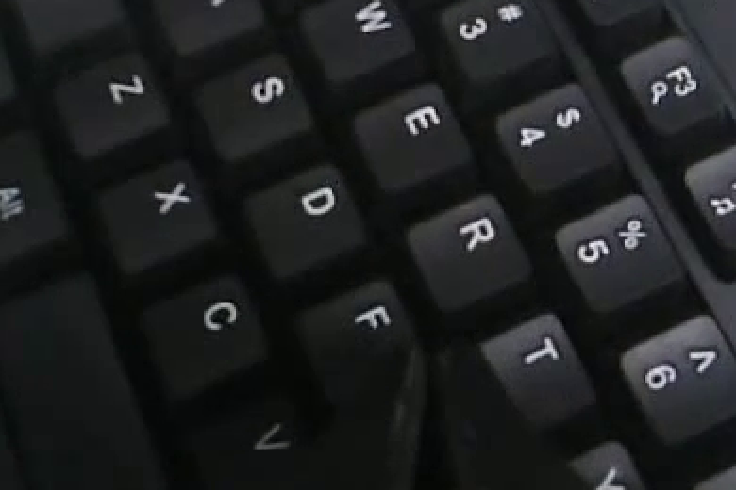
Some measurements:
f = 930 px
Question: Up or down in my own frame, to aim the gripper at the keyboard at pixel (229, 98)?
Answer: up

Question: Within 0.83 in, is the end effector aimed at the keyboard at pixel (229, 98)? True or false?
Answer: false

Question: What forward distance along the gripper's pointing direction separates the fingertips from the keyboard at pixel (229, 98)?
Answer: 3.5 cm

